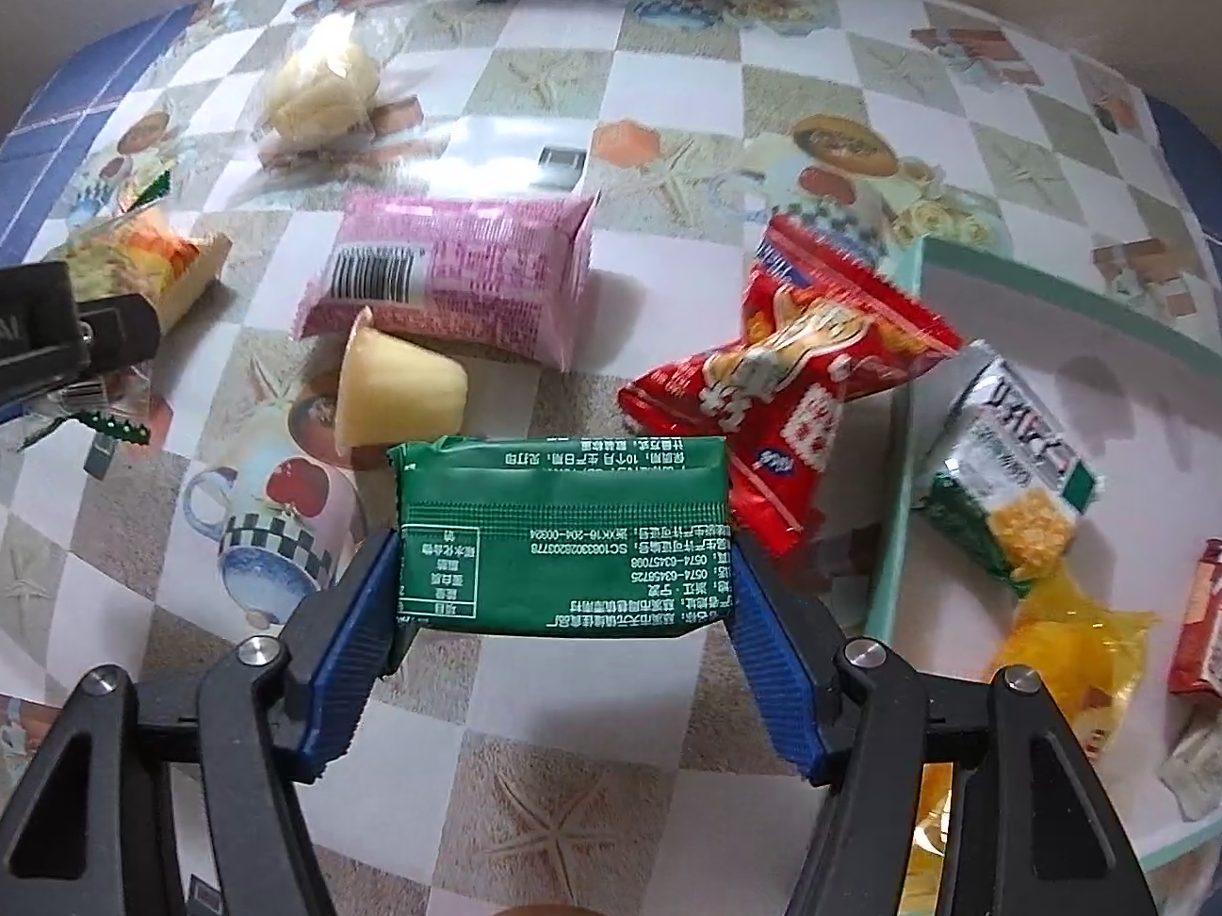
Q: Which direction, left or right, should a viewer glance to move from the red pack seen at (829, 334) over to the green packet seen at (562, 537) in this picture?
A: Left
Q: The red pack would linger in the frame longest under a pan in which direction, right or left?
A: Right
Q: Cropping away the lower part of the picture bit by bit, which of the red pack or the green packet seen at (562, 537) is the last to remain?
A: The red pack
